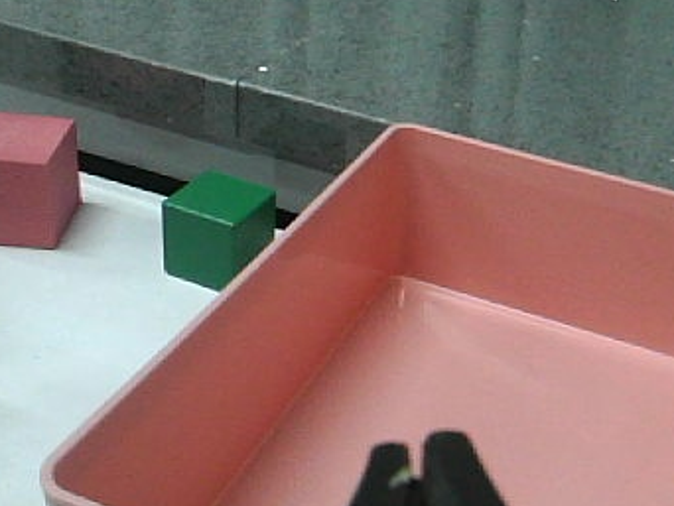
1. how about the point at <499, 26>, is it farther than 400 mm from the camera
yep
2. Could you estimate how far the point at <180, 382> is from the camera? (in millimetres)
Roughly 378 mm from the viewpoint.
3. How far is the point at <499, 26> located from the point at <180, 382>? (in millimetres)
Best guess: 470 mm.
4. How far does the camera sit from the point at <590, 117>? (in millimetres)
About 610 mm from the camera.
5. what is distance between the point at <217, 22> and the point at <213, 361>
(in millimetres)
About 356 mm, straight-line.
